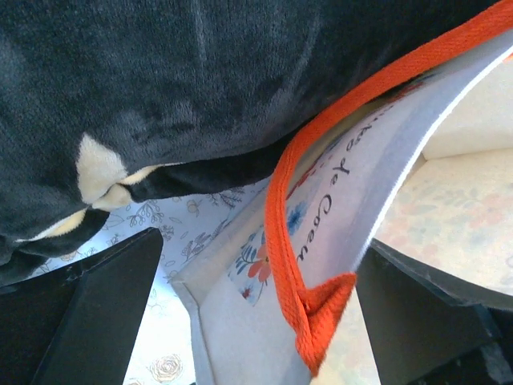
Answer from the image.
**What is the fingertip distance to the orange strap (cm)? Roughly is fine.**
Approximately 5 cm.

